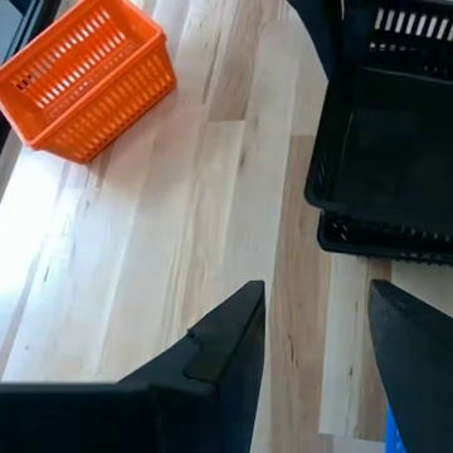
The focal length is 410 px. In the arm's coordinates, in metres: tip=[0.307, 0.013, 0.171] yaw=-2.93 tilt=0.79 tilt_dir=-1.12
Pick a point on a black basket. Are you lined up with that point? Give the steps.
Black basket: pixel (423, 162)
Spot straight below the gripper: (366, 366)
Offset right in the image ≈ 0.055 m
Offset up in the image ≈ 0.144 m
Image right, in the arm's axes = (cos(yaw), sin(yaw)) = (cos(-2.93), sin(-2.93)) = (-0.978, -0.210)
Image up, in the arm's axes = (-sin(yaw), cos(yaw)) = (0.210, -0.978)
Move = offset right * image right + offset up * image up = 0.055 * (-0.978, -0.210) + 0.144 * (0.210, -0.978) = (-0.024, -0.152) m
Goal = tip + move = (0.307, 0.013) + (-0.024, -0.152) = (0.283, -0.139) m
Distance to move = sqrt((-0.024)^2 + (-0.152)^2) = 0.154 m
Lined up (within 0.02 m)? 0.154 >= 0.02, so no
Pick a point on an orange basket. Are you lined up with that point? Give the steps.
Orange basket: pixel (101, 48)
Spot straight below the gripper: (366, 366)
Offset right in the image ≈ -0.249 m
Offset up in the image ≈ 0.322 m
Image right, in the arm's axes = (cos(yaw), sin(yaw)) = (cos(-2.93), sin(-2.93)) = (-0.978, -0.210)
Image up, in the arm's axes = (-sin(yaw), cos(yaw)) = (0.210, -0.978)
Move = offset right * image right + offset up * image up = -0.249 * (-0.978, -0.210) + 0.322 * (0.210, -0.978) = (0.311, -0.263) m
Goal = tip + move = (0.307, 0.013) + (0.311, -0.263) = (0.618, -0.250) m
Distance to move = sqrt(0.311^2 + (-0.263)^2) = 0.407 m
Lined up (within 0.02 m)? 0.407 >= 0.02, so no
